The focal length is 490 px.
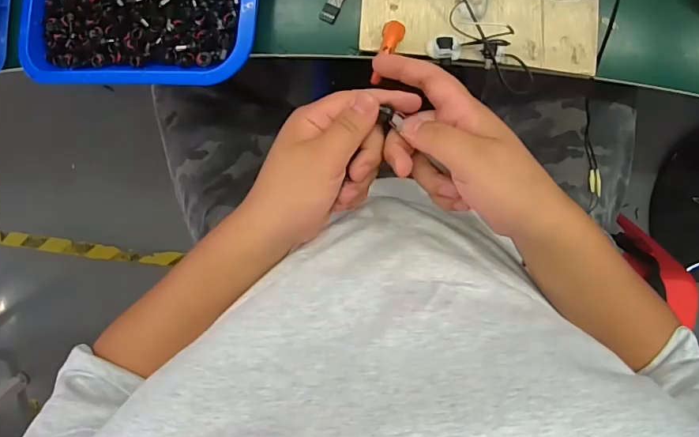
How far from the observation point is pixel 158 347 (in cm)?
36.3

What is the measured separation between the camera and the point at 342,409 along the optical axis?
229mm

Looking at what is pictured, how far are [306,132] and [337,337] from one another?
0.479 ft

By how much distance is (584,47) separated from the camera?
0.352 meters

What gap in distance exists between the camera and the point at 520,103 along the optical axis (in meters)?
0.501

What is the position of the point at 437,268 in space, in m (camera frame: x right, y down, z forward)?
(0.059, 0.034, 0.324)

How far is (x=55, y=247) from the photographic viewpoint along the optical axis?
1.272 metres

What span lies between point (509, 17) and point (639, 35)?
0.135 meters

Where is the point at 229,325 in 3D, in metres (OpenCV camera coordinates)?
(-0.076, 0.069, 0.299)

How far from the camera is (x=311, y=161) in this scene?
1.107 feet

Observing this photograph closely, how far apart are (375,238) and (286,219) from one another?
0.073m

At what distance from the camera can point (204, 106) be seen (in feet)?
1.915

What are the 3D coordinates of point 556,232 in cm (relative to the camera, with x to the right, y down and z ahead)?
(14.2, 1.1, 31.2)

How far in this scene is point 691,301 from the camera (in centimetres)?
67.7

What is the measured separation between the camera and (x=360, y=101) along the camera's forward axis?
33.4 centimetres
